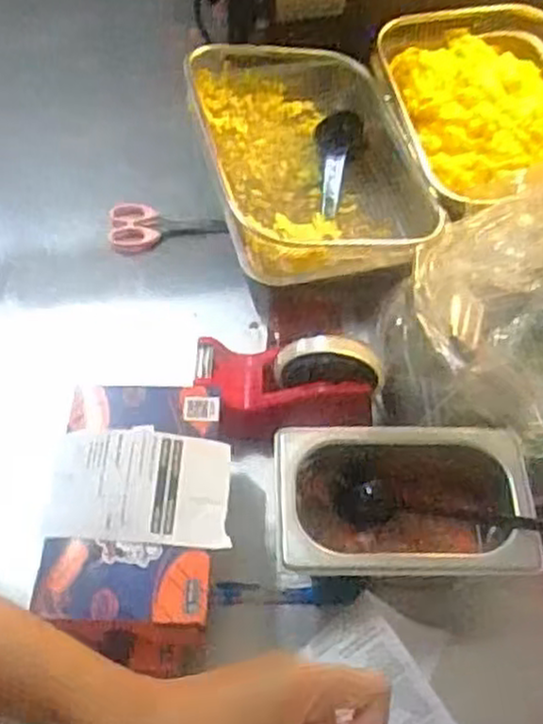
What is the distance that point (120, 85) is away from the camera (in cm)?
103.3

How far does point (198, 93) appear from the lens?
776 mm

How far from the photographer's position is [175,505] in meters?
0.48

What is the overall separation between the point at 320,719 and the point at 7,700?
142 mm

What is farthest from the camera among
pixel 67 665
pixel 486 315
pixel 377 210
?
pixel 377 210

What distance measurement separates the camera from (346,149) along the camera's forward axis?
777 mm

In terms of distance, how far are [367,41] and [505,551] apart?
2.055 feet

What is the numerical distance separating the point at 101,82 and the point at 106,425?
0.69m

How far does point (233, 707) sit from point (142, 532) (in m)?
0.17

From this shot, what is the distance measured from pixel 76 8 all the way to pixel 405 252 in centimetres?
65.7

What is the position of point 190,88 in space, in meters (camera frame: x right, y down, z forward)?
(-0.083, -0.279, 0.780)

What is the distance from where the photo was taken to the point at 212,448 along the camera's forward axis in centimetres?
51.2

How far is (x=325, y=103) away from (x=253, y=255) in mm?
223

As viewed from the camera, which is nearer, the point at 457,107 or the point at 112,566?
the point at 112,566

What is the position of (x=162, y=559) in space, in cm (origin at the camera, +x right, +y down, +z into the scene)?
(-7.0, 12.6, 47.1)

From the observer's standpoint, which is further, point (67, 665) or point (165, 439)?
point (165, 439)

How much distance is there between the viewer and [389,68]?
0.80 meters

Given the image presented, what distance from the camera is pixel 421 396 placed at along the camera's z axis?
56.5 centimetres

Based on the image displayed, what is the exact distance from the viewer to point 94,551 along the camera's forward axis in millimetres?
471

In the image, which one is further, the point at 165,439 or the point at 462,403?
the point at 462,403

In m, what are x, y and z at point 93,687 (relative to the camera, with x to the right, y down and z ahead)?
(-0.080, 0.146, 0.327)

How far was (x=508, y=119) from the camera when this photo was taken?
28.74 inches

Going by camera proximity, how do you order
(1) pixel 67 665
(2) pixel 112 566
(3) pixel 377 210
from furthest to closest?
(3) pixel 377 210 → (2) pixel 112 566 → (1) pixel 67 665
